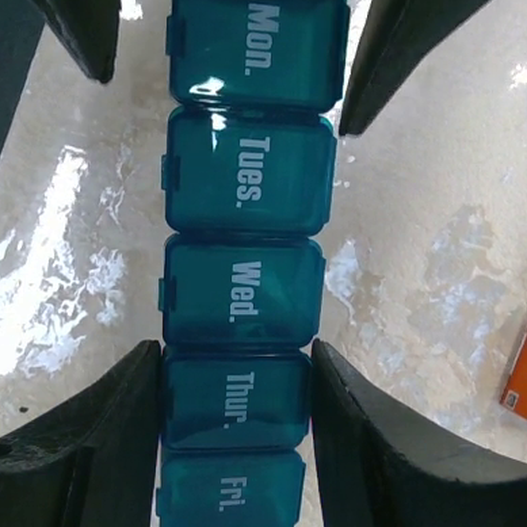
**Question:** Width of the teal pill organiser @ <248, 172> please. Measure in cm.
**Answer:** Maybe 2.8 cm.

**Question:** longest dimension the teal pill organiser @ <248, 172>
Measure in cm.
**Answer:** It's about 4.1 cm long.

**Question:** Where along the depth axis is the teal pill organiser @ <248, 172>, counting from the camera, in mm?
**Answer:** About 125 mm.

